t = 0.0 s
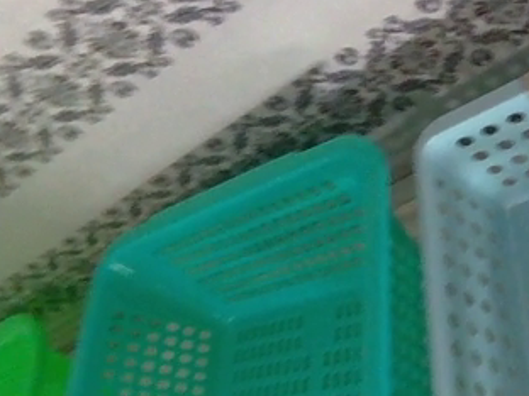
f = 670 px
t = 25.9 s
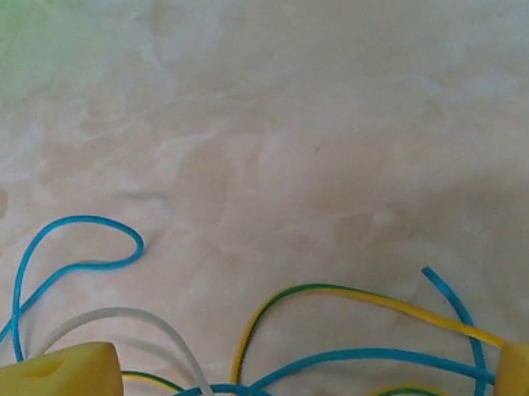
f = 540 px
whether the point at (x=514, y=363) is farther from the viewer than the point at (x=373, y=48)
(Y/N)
N
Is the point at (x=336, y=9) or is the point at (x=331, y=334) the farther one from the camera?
point at (x=336, y=9)
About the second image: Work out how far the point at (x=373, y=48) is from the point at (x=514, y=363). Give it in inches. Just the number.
3.3
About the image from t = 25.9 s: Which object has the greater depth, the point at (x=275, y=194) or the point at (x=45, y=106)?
point at (x=45, y=106)
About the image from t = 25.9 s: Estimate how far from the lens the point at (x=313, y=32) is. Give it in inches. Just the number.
5.8
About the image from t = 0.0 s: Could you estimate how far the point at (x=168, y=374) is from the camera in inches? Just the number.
19.3
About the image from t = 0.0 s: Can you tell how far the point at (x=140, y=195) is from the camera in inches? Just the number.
20.4
